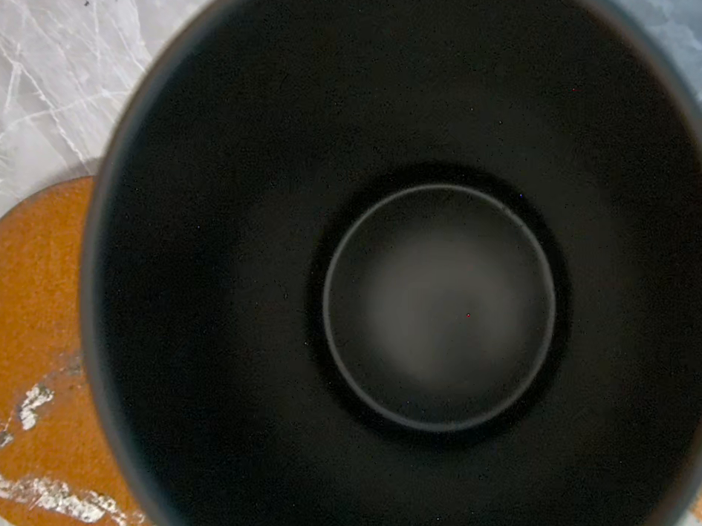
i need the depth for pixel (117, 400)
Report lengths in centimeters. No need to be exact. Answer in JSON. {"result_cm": 6}
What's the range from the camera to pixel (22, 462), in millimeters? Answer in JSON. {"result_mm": 174}
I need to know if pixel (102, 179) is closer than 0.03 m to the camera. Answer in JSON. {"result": false}
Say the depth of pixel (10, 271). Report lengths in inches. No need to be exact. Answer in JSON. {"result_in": 7}
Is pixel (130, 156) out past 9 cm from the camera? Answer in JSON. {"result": false}
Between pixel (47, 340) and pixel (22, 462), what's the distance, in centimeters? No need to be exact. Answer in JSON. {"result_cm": 4}
